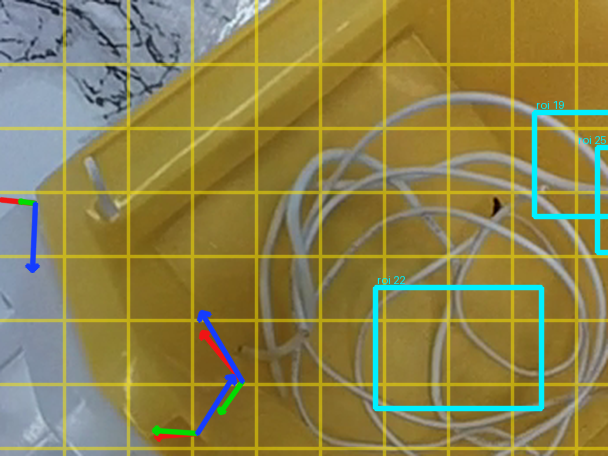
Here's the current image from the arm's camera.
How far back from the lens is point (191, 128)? 12.8 cm.
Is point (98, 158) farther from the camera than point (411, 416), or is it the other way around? Point (411, 416).
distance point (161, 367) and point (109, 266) 2.5 cm.
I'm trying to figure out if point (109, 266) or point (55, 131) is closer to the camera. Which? Point (109, 266).
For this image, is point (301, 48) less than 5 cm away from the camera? Nope.
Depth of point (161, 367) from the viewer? 9.4 cm.
